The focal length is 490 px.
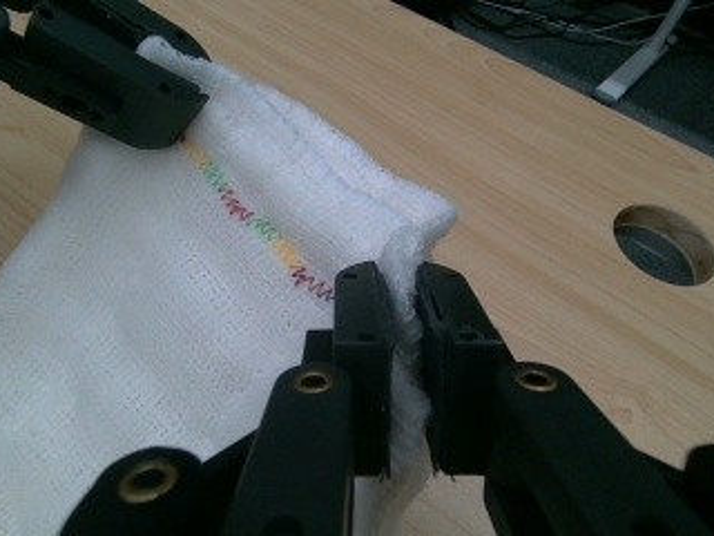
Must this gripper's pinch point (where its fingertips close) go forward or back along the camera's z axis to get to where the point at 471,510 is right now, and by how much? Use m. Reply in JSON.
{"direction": "forward", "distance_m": 0.046}

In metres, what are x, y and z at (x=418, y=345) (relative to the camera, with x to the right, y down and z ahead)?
(0.011, 0.014, 0.089)

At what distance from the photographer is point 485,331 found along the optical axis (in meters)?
0.074

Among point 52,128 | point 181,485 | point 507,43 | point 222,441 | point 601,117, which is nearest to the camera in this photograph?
point 181,485

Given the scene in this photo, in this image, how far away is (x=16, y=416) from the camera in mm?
99

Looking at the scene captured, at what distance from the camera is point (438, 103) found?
0.281 m

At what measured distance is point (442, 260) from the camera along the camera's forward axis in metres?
0.217

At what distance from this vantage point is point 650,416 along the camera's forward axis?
0.183 meters

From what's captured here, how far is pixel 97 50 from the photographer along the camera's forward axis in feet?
0.350

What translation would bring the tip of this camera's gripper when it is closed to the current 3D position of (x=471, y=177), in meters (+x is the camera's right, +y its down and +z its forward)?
(0.050, -0.053, 0.137)

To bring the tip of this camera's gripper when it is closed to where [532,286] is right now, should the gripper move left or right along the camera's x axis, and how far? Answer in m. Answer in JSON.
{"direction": "right", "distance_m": 0.068}

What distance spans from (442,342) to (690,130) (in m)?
1.685

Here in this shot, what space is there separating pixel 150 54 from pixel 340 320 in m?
0.088

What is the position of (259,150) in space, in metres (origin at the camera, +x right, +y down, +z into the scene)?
(-0.022, -0.027, 0.111)

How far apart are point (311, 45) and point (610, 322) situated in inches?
9.18

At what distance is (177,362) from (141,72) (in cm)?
6.8

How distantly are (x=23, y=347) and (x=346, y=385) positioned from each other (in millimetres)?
83

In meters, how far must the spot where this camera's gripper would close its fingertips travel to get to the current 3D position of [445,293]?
0.028

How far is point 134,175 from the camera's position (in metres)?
0.123

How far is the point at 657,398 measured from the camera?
18.8cm

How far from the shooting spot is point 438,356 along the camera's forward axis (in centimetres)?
7.5

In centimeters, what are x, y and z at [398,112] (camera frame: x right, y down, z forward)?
(2.3, -8.7, 27.3)

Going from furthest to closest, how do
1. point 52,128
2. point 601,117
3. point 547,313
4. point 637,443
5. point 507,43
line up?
point 507,43 > point 601,117 > point 52,128 > point 547,313 > point 637,443

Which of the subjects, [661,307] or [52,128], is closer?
[661,307]

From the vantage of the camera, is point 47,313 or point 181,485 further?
point 47,313

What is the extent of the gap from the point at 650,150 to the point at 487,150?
0.322 feet

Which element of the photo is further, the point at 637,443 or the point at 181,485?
the point at 637,443
